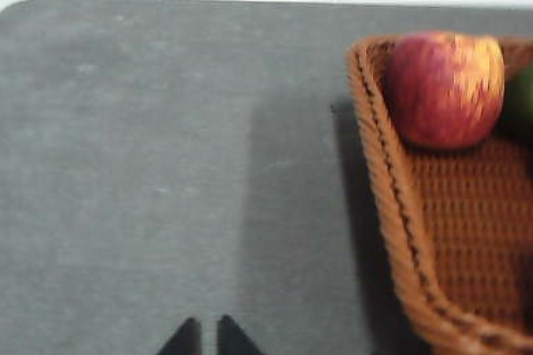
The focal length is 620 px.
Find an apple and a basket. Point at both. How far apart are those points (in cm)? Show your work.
Apple: at (443, 77), depth ≈ 36.2 cm
Basket: at (465, 216), depth ≈ 34.0 cm
Difference in the image plane ≈ 8.0 cm
Depth difference = 36.2 - 34.0 = 2.2 cm
Distance = √(difference in the image plane² + depth difference²) = √(8.0² + 2.2²) = 8.3 cm
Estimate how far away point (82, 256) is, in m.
0.323
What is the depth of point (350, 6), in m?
0.697
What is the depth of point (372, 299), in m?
0.297
